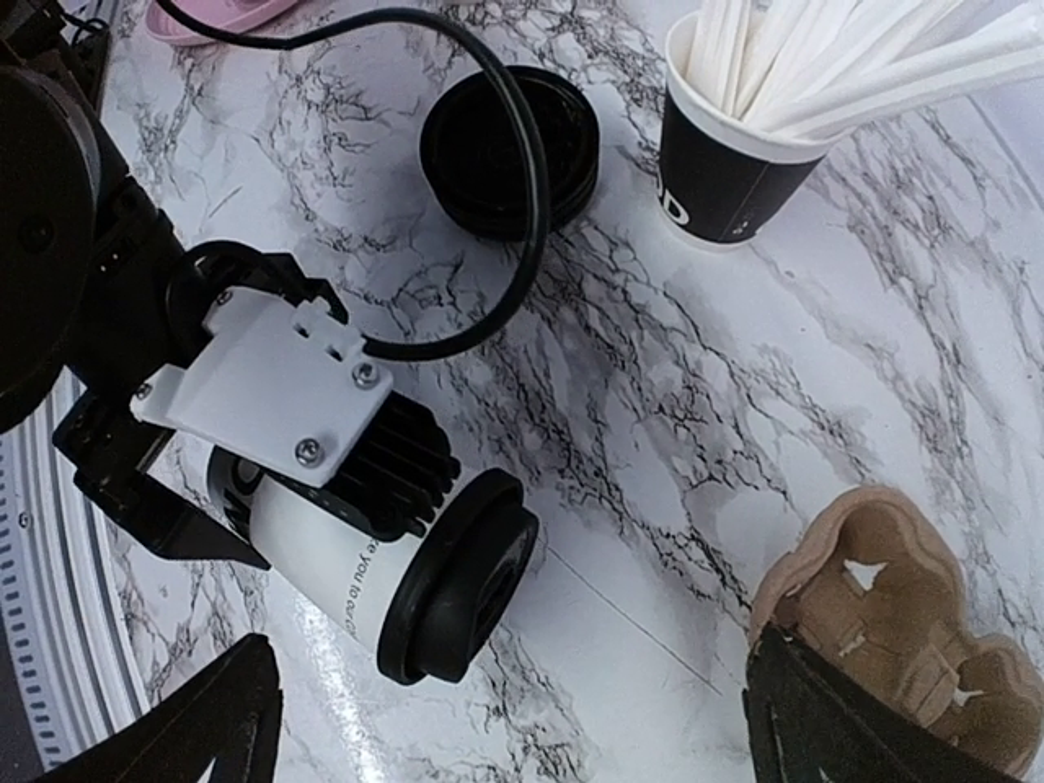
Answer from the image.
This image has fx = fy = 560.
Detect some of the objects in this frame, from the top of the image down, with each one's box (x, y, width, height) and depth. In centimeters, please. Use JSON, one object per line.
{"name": "white paper straw", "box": [744, 0, 114, 121], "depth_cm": 17.3}
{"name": "white paper straw", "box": [736, 0, 73, 116], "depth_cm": 21.1}
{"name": "white paper straw", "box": [721, 0, 31, 116], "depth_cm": 19.7}
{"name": "white paper straw", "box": [687, 0, 42, 108], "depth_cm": 22.0}
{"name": "white paper straw", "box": [708, 0, 28, 111], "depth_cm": 21.0}
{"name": "black paper cup", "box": [657, 11, 185, 239], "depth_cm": 22.3}
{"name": "black plastic lid", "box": [421, 67, 179, 174], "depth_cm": 27.2}

